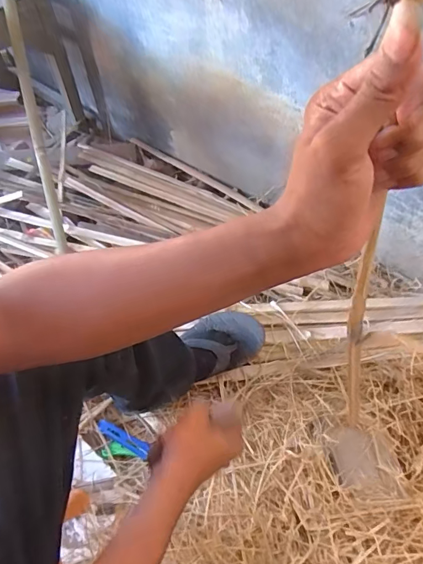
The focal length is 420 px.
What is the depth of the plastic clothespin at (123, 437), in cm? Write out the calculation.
Edge pixels: (97, 424), (148, 453)
Physical size: about 11.4 cm
Size in pixels = sqrt((148 - 97)^2 + (453 - 424)^2) = 59 px
Depth = focal length * physical size / size in pixels = 420 * 11.4 / 59 = 81.2 cm
